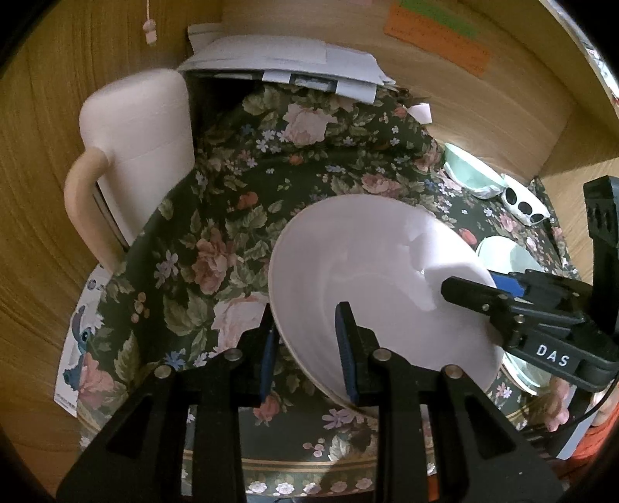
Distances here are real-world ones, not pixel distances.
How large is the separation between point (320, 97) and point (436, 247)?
195 millimetres

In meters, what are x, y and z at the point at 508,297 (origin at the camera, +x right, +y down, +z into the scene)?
(0.116, 0.028, 0.100)

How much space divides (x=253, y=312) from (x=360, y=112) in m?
0.246

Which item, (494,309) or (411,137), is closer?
(494,309)

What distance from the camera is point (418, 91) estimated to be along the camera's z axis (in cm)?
32.1

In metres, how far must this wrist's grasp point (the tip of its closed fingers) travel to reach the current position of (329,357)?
0.031

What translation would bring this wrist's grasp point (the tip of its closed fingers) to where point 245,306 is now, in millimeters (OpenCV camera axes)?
(-44, 5, 27)

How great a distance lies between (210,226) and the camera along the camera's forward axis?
19.3 cm

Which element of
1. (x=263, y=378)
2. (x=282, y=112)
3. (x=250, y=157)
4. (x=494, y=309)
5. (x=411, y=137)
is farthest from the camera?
(x=411, y=137)

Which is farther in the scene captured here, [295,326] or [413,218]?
[413,218]

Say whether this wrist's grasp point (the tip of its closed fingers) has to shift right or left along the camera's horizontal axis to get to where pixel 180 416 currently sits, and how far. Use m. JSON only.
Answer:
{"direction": "left", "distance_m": 0.042}

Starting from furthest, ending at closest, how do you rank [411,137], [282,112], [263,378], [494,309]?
[411,137], [282,112], [494,309], [263,378]

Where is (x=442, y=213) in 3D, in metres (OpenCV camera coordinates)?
(0.178, -0.048, 0.279)

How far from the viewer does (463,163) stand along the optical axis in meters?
0.307

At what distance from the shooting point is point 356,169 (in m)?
0.300

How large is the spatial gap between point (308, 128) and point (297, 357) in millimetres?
241

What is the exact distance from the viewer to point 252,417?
0.392 ft

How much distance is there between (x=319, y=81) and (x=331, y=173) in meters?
0.116

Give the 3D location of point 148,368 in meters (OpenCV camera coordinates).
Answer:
(-0.107, 0.079, 0.115)

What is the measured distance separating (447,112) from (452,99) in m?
0.030

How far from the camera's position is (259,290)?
0.548 feet

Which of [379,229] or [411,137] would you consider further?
[411,137]

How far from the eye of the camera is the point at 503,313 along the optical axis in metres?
0.095

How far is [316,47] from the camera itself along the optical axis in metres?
0.207

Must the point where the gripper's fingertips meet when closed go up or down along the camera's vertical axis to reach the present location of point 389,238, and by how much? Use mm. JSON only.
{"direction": "up", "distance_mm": 43}

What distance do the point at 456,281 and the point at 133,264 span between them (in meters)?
0.203

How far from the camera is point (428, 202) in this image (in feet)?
0.940
